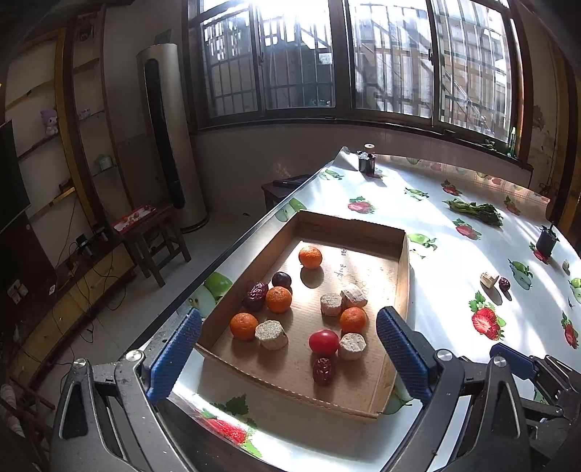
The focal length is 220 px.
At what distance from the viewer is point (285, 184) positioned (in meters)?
1.33

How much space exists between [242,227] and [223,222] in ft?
0.75

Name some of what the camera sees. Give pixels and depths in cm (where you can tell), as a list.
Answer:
- dark plum [281, 280]: 30.0 cm
- date [504, 283]
- shallow cardboard tray [402, 276]: 28.6 cm
- red tomato [323, 341]: 21.3 cm

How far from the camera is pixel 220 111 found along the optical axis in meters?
1.76

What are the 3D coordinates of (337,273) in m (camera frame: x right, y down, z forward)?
(0.072, 0.044, 0.325)

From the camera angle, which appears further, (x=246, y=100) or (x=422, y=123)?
(x=246, y=100)

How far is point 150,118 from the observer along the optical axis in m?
1.29

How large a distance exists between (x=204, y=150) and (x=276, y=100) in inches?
31.12

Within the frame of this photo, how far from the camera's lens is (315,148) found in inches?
55.28

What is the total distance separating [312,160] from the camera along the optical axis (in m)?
1.46

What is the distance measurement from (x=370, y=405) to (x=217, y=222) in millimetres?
2025

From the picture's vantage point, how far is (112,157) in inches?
48.74

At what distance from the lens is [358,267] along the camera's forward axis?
332 mm

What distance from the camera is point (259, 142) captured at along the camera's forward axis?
5.107 ft

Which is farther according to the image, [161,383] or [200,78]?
[200,78]

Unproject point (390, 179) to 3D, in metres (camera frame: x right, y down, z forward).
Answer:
(0.323, -0.210, 0.644)

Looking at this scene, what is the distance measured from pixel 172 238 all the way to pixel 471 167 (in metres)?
2.15

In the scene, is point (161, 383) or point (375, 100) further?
point (375, 100)
